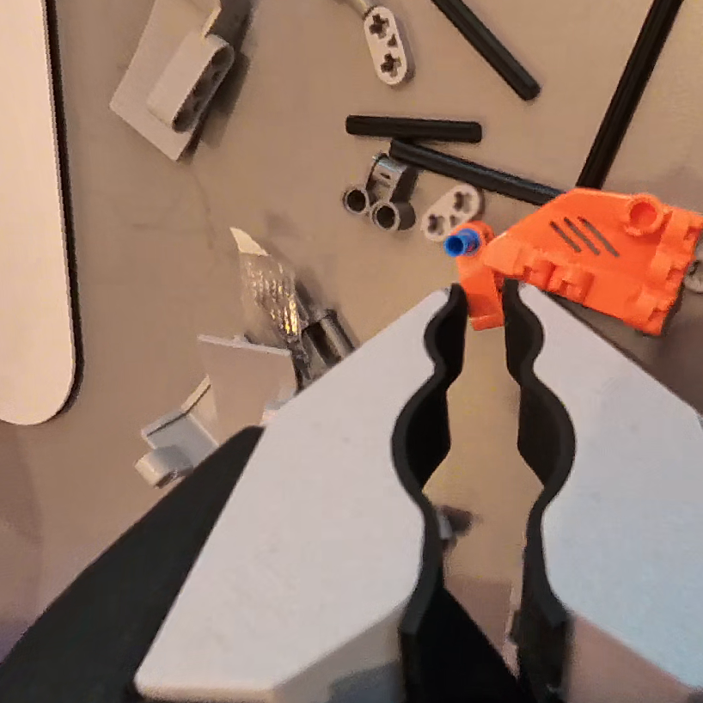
Between the small blue pin at (x=461, y=243) and the spot at (x=125, y=241), the greater distance from the camera belongs to the spot at (x=125, y=241).
Between the spot at (x=672, y=474) and the orange ribbed building panel at (x=601, y=253), the greater distance from the camera belongs to the orange ribbed building panel at (x=601, y=253).
Between the spot at (x=672, y=27) and the spot at (x=310, y=529), the greater distance from the camera belongs to the spot at (x=672, y=27).
The range from the camera to the spot at (x=486, y=310) is 146 mm.
The z-distance from the camera to the spot at (x=687, y=377) is 134 mm.
